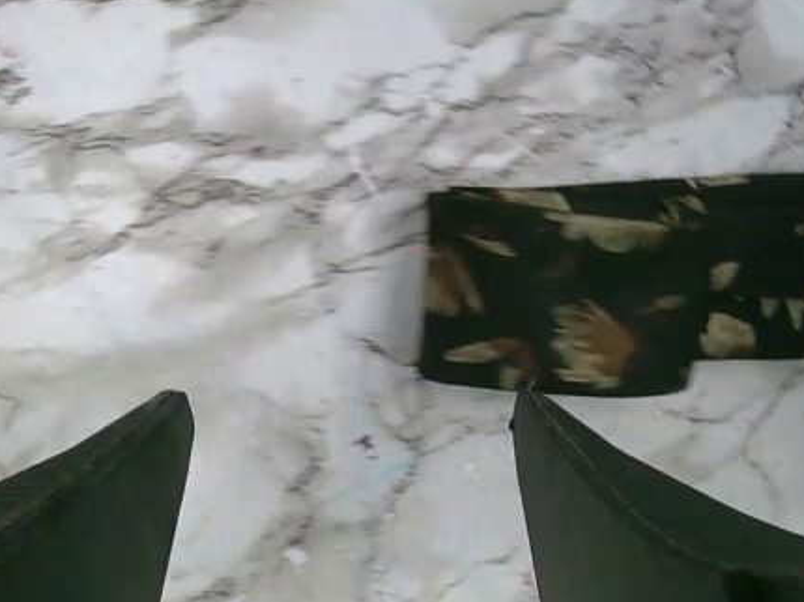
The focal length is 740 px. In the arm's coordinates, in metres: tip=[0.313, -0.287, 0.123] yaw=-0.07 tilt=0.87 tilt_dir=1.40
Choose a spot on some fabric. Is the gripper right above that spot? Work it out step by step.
Fabric: at (580, 288)
Going straight down, the gripper lands at: (328, 367)
Offset right in the image ≈ 0.067 m
Offset up in the image ≈ 0.026 m
Image right, in the arm's axes = (cos(yaw), sin(yaw)) = (cos(-0.07), sin(-0.07)) = (0.998, -0.070)
Image up, in the arm's axes = (-sin(yaw), cos(yaw)) = (0.070, 0.998)
Move = offset right × image right + offset up × image up = 0.067 × (0.998, -0.070) + 0.026 × (0.070, 0.998) = (0.069, 0.021) m
Goal = tip + move = (0.313, -0.287) + (0.069, 0.021) = (0.382, -0.266) m
Distance to move = √(0.069² + 0.021²) = 0.072 m
Lined up (within 0.02 m)? 0.072 ≥ 0.02, so no
